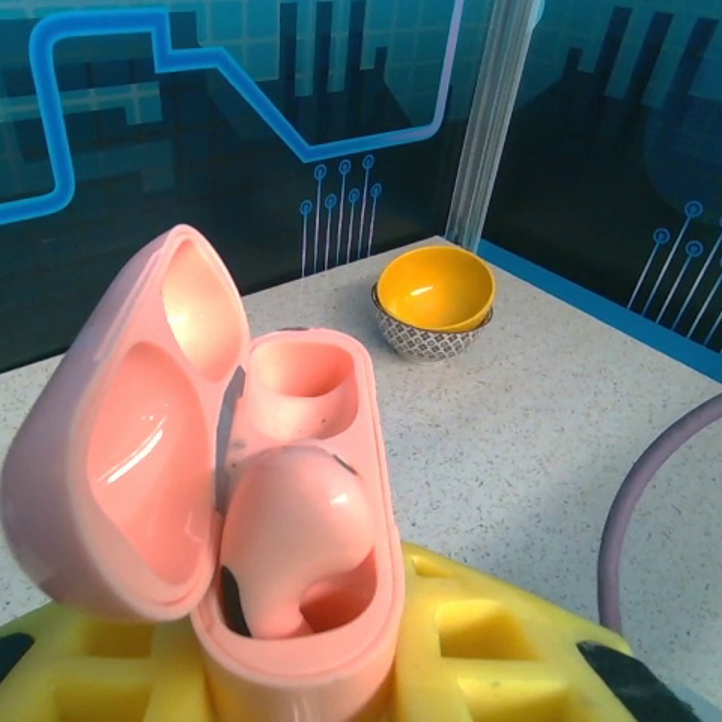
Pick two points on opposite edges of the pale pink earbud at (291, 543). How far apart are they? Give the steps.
True size ≈ 1.5 cm
Opposite edges: (221, 543), (373, 543)
Size in the image = 373 - 221 = 152 px
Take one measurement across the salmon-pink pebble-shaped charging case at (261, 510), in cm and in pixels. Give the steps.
True size ≈ 4.1 cm
Opposite edges: (56, 369), (402, 607)
Size in the image = √((402 - 56)² + (607 - 369)²) = 420 px
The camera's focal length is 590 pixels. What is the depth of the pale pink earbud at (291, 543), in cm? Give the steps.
Distance = focal length × true size / size in the image = 590 × 1.5 / 152 = 5.8 cm
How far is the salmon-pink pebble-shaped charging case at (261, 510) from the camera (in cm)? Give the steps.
Distance = focal length × true size / size in the image = 590 × 4.1 / 420 = 5.8 cm
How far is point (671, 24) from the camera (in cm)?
58.3
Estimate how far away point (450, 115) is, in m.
0.75
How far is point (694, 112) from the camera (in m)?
0.59
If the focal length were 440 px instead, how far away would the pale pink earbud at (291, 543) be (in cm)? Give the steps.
Distance = focal length × true size / size in the image = 440 × 1.5 / 152 = 4.3 cm
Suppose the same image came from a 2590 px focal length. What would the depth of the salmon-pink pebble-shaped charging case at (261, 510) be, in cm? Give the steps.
Distance = focal length × true size / size in the image = 2590 × 4.1 / 420 = 25.3 cm
